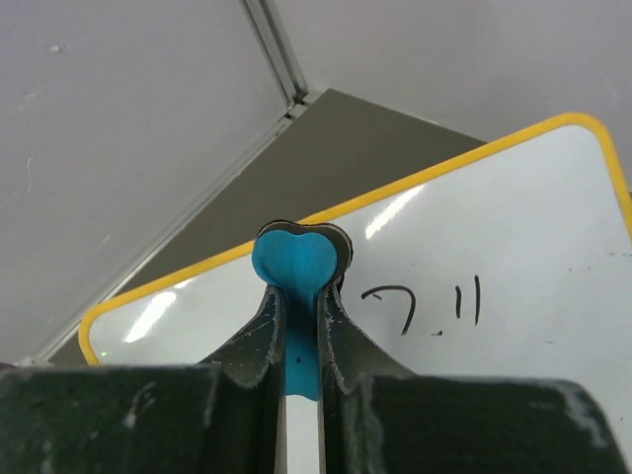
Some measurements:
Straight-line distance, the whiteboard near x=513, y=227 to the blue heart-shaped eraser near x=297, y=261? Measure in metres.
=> about 0.126 m
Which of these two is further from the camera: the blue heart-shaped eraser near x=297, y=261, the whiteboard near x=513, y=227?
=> the whiteboard
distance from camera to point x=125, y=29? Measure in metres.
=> about 0.390 m
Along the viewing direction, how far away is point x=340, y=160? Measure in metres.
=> about 0.439 m
